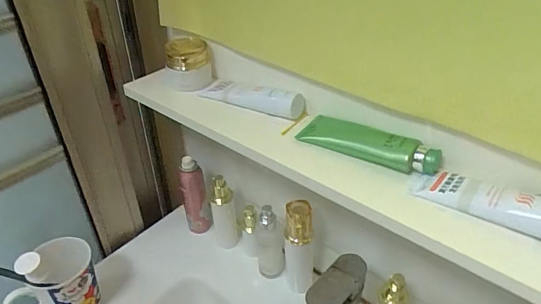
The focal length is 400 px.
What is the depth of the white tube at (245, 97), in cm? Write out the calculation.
Edges: (207, 87), (305, 110)
Real size ≈ 13.6 cm
Apparent size = √((305 - 207)² + (110 - 87)²) = 101 px
Distance = focal length · real size / apparent size = 400 · 13.6 / 101 = 53.9 cm
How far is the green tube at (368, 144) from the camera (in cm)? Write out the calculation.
Edges: (307, 124), (441, 166)
Real size ≈ 15.8 cm
Apparent size = √((441 - 307)² + (166 - 124)²) = 140 px
Distance = focal length · real size / apparent size = 400 · 15.8 / 140 = 45.1 cm
